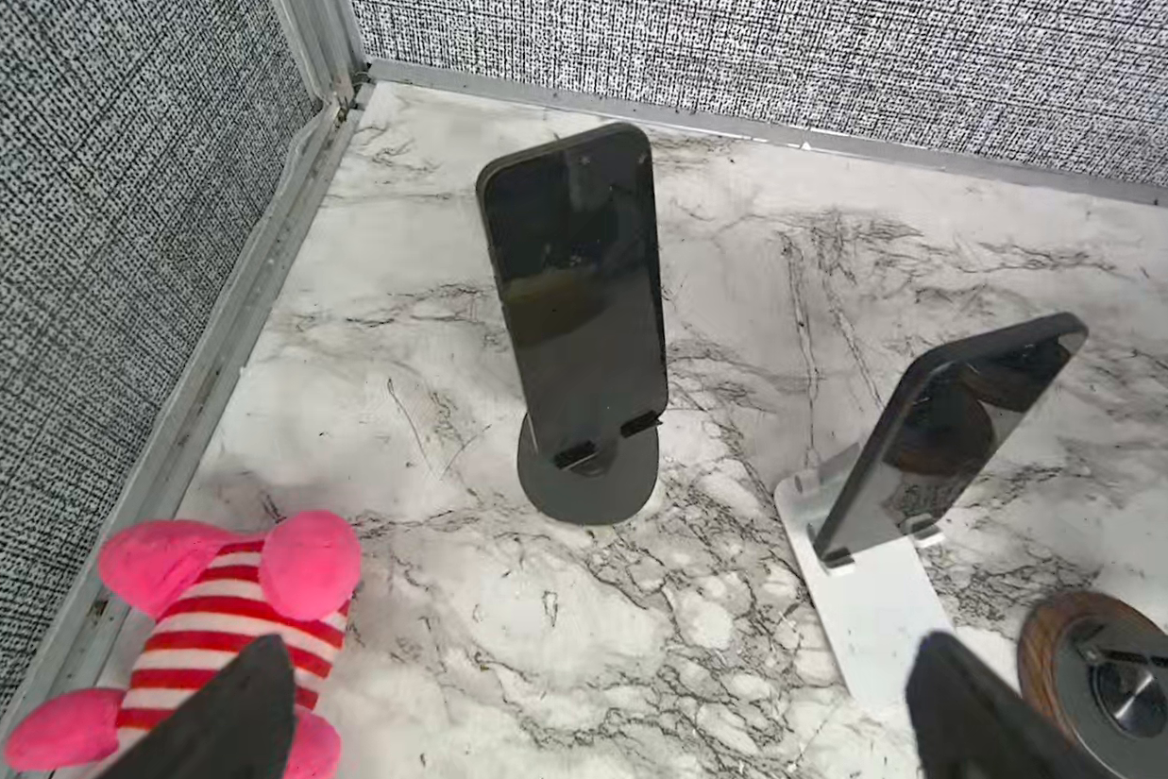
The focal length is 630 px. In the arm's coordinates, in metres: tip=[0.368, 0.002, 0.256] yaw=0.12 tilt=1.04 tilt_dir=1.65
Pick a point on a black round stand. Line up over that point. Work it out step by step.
Black round stand: pixel (586, 484)
Spot straight below the gripper: (560, 724)
Gap right in the image ≈ 0.013 m
Gap up in the image ≈ 0.109 m
Image right, in the arm's axes = (cos(yaw), sin(yaw)) = (cos(0.12), sin(0.12)) = (0.993, 0.120)
Image up, in the arm's axes = (-sin(yaw), cos(yaw)) = (-0.120, 0.993)
Move = gap right · image right + gap up · image up = 0.013 · (0.993, 0.120) + 0.109 · (-0.120, 0.993) = (0.000, 0.110) m
Goal = tip + move = (0.368, 0.002) + (0.000, 0.110) = (0.368, 0.112) m
Length of the move = √(0.000² + 0.110²) = 0.110 m
Lined up to begin with (within 0.02 m)? 0.110 ≥ 0.02, so no
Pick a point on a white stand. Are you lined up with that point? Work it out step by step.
White stand: pixel (881, 612)
Spot straight below the gripper: (560, 724)
Gap right in the image ≈ 0.168 m
Gap up in the image ≈ 0.046 m
Image right, in the arm's axes = (cos(yaw), sin(yaw)) = (cos(0.12), sin(0.12)) = (0.993, 0.120)
Image up, in the arm's axes = (-sin(yaw), cos(yaw)) = (-0.120, 0.993)
Move = gap right · image right + gap up · image up = 0.168 · (0.993, 0.120) + 0.046 · (-0.120, 0.993) = (0.161, 0.066) m
Goal = tip + move = (0.368, 0.002) + (0.161, 0.066) = (0.529, 0.068) m
Length of the move = √(0.161² + 0.066²) = 0.174 m
Lined up (within 0.02 m)? 0.174 ≥ 0.02, so no
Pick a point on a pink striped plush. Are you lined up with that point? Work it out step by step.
Pink striped plush: pixel (225, 612)
Spot straight below the gripper: (560, 724)
Gap right in the image ≈ -0.140 m
Gap up in the image ≈ 0.037 m
Image right, in the arm's axes = (cos(yaw), sin(yaw)) = (cos(0.12), sin(0.12)) = (0.993, 0.120)
Image up, in the arm's axes = (-sin(yaw), cos(yaw)) = (-0.120, 0.993)
Move = gap right · image right + gap up · image up = -0.140 · (0.993, 0.120) + 0.037 · (-0.120, 0.993) = (-0.143, 0.020) m
Goal = tip + move = (0.368, 0.002) + (-0.143, 0.020) = (0.225, 0.022) m
Length of the move = √((-0.143)² + 0.020²) = 0.144 m
Lined up (within 0.02 m)? 0.144 ≥ 0.02, so no
